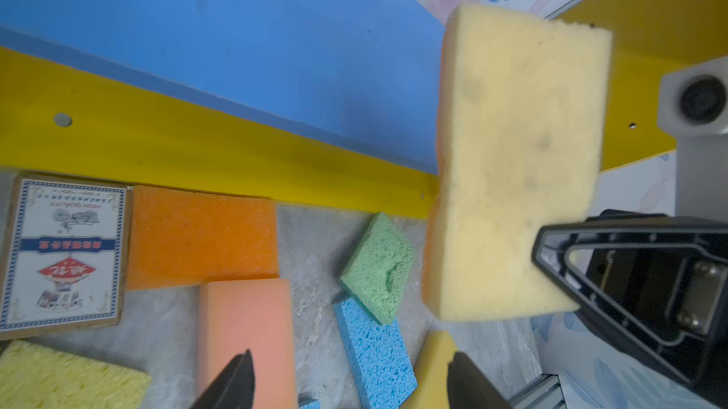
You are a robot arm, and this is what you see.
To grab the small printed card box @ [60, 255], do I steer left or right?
left
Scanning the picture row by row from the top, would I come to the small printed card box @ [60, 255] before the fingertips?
yes
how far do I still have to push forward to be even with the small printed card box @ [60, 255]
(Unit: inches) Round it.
4
